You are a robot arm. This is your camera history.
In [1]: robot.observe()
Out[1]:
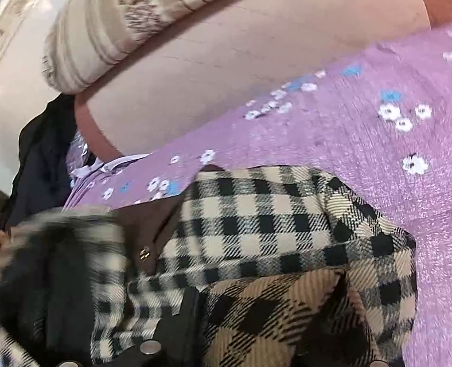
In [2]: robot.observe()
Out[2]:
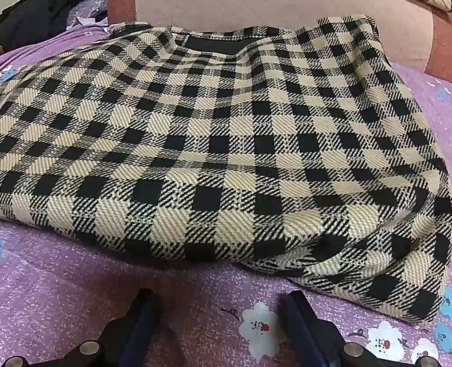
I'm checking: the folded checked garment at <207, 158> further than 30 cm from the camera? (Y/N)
N

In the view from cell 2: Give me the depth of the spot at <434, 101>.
30.4 cm

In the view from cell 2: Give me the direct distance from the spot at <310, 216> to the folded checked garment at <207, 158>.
6.7 cm

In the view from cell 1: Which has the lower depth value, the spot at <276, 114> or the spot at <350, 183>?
the spot at <350, 183>

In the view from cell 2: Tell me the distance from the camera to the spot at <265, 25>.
46.9 cm

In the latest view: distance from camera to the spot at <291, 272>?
11.5 cm

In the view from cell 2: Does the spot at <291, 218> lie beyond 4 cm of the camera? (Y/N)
Y

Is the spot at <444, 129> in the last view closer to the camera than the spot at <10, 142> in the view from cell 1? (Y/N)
Y

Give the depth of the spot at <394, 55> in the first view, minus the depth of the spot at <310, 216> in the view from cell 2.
17.8 cm

